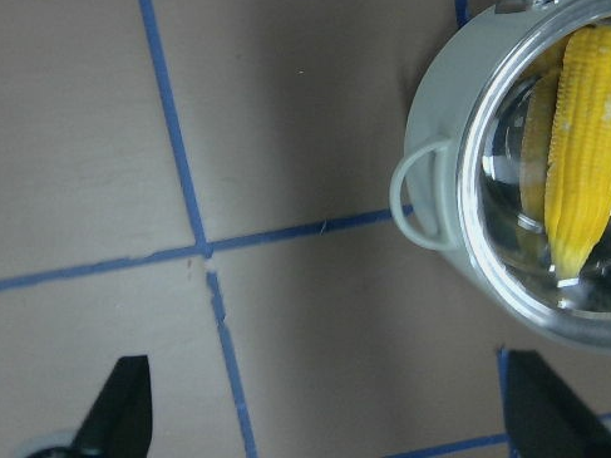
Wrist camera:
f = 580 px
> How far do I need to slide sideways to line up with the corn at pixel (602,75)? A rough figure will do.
21cm to the right
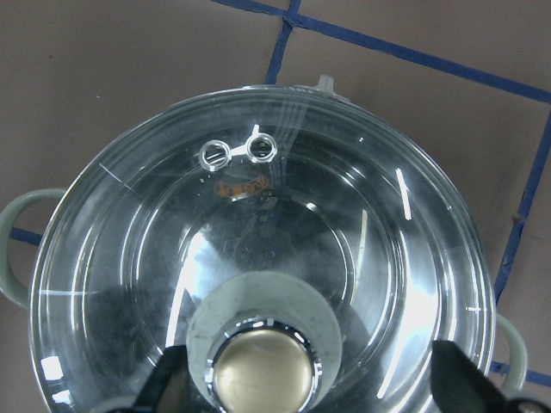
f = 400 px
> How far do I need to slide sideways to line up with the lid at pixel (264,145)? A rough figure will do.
2cm to the left
